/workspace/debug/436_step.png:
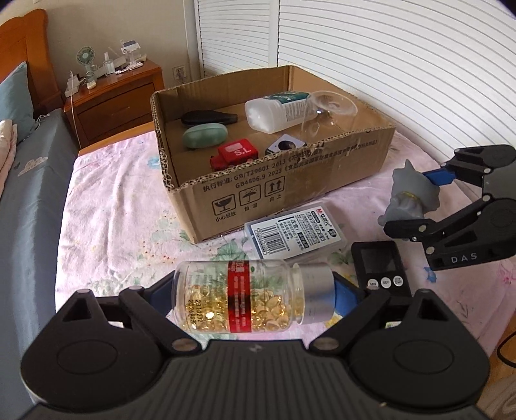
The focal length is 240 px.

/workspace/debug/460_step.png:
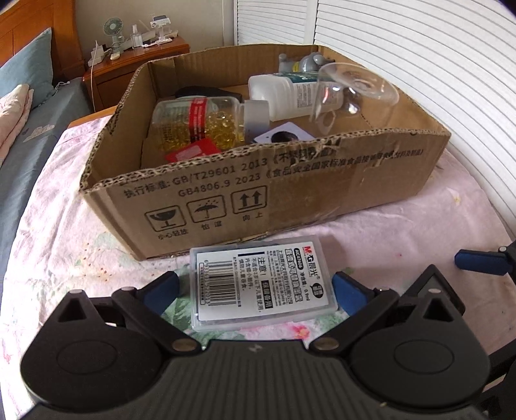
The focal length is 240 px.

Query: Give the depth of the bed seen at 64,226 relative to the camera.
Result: approx. 17.6 centimeters
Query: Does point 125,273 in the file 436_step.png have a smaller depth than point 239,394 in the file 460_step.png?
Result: no
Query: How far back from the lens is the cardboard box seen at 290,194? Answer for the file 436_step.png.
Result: approx. 23.5 centimeters
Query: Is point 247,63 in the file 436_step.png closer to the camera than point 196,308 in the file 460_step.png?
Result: no
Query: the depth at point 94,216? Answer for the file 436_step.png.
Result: approx. 25.5 centimeters
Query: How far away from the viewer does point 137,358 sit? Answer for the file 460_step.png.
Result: approx. 5.1 centimeters
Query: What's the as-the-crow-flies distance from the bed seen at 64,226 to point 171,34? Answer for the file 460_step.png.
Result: approx. 117.9 centimeters
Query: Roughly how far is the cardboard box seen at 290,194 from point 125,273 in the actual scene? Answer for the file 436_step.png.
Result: approx. 18.3 centimeters
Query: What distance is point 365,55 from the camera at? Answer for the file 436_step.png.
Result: approx. 43.9 centimeters
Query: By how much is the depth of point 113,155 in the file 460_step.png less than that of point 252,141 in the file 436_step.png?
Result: 16.2 centimeters
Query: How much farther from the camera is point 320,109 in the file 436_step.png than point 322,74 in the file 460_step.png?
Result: 8.1 centimeters
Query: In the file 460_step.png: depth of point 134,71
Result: approx. 76.7 centimeters
